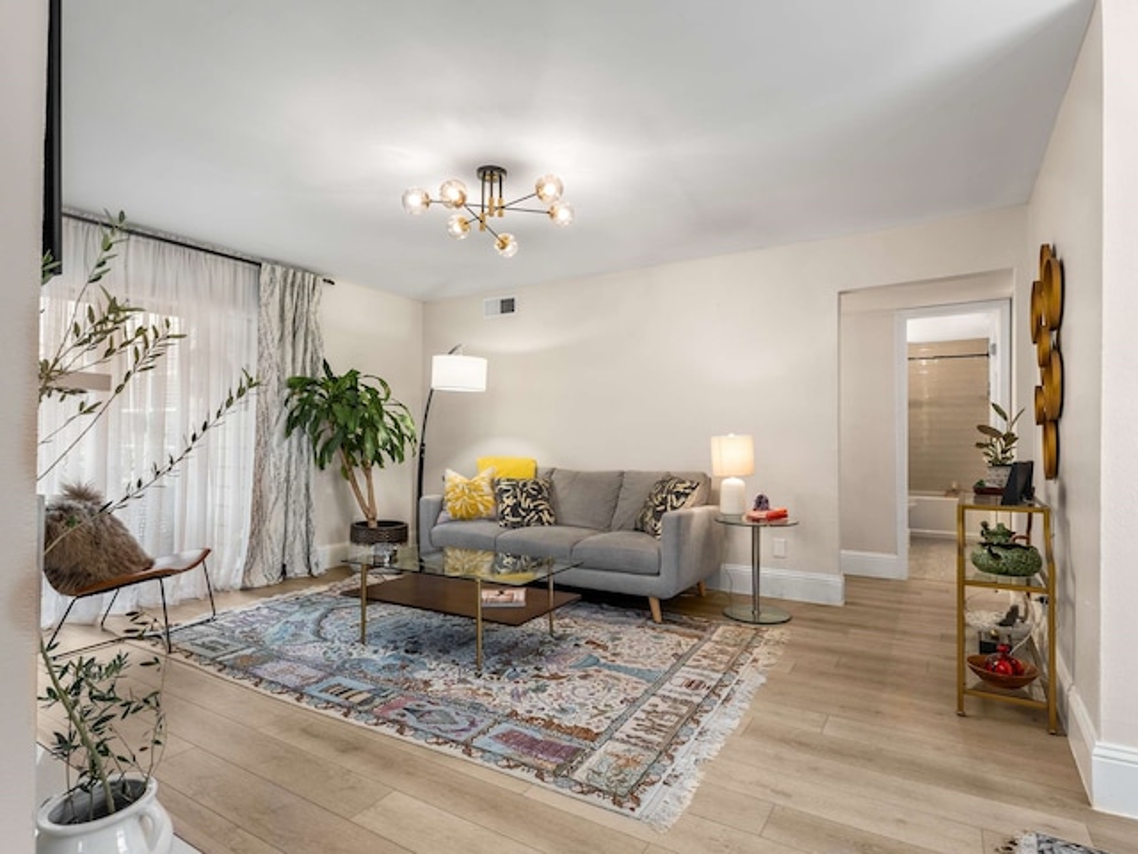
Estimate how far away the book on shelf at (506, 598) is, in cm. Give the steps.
Opposite edges: (481, 597), (526, 597)
True span ≈ 23.4 cm
Span in the image = 526 - 481 = 45 px
Focal length ≈ 620 px
Distance from the camera = focal length × true span / span in the image = 620 × 23.4 / 45 = 322.4 cm
